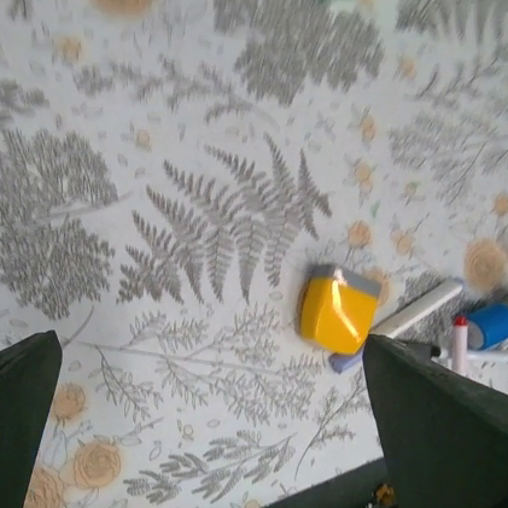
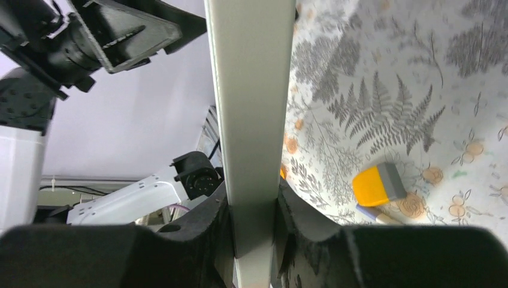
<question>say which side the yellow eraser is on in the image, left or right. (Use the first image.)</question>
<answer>Right</answer>
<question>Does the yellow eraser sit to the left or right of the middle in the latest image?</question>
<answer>Right</answer>
